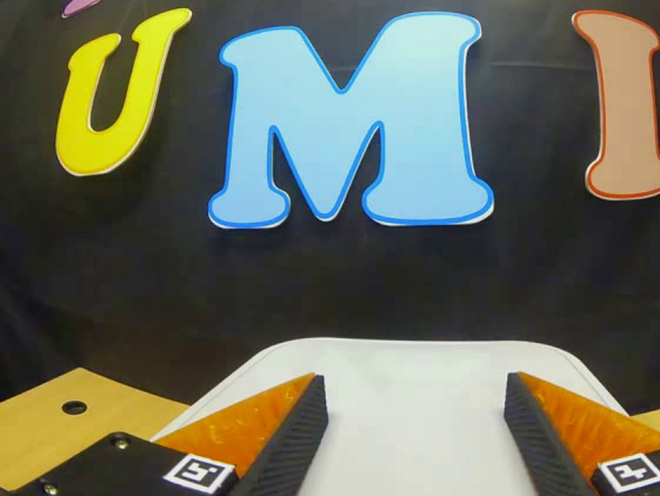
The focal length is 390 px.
Find the distance between the spot at pixel [191, 65] and the camera.
=> 455 mm.
What's the distance to the spot at pixel [193, 154] from the camera position?
=> 468 mm.
I'm trying to tell which is farther from the camera, the spot at pixel [631, 134] or the spot at pixel [534, 391].
=> The spot at pixel [631, 134].
Is the spot at pixel [585, 440] or the spot at pixel [487, 493] the nearer one?
=> The spot at pixel [585, 440].
Give the depth of the spot at pixel [135, 365] relative to the camera.
=> 591 mm.
What's the as-the-crow-flies distance from the spot at pixel [193, 154] to the spot at pixel [135, 365]?
=> 435 mm.
I want to know how far the spot at pixel [585, 440] is from the spot at pixel [631, 134].
=> 460 mm.
